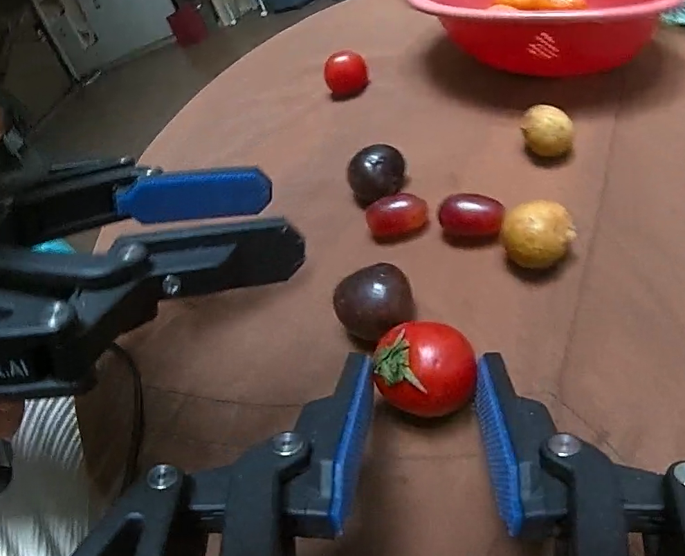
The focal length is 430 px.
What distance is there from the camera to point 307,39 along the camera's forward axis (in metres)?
0.403

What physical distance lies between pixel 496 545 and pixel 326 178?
7.66 inches

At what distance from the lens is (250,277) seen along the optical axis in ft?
0.390

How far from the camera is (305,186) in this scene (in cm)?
23.5

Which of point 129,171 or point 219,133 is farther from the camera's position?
point 219,133

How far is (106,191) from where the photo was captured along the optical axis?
14.4 cm

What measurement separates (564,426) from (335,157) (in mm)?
188

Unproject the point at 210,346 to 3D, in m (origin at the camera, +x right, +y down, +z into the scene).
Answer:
(-0.062, 0.031, 0.190)

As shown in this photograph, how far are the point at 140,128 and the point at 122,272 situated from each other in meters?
2.305

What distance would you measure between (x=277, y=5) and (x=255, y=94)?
252.0cm

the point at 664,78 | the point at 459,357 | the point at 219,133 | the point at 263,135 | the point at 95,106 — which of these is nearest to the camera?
the point at 459,357

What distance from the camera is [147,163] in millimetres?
354

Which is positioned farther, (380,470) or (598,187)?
(598,187)

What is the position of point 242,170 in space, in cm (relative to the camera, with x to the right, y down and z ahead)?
(-3.9, -4.0, 15.5)

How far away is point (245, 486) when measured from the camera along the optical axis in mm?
71

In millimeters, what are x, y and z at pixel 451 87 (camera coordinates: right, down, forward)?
(67, -124, 249)

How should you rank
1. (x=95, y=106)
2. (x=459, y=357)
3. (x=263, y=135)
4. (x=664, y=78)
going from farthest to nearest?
(x=95, y=106), (x=263, y=135), (x=664, y=78), (x=459, y=357)

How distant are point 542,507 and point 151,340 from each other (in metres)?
0.199

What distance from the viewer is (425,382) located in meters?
0.108

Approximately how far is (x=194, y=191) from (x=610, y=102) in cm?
22.0

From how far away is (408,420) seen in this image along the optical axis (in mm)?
135

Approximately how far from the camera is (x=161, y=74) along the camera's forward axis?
2544 millimetres

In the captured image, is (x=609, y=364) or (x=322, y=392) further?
(x=322, y=392)
